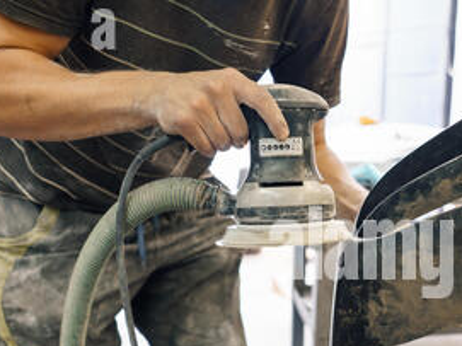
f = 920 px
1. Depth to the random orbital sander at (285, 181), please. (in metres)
Approx. 1.072 m
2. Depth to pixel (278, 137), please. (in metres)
Approx. 1.049 m
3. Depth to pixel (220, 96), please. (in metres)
Approx. 1.044 m
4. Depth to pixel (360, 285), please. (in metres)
Approx. 1.046 m
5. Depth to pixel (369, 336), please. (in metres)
Approx. 1.062 m
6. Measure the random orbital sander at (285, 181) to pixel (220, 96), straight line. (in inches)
Approx. 4.8 in
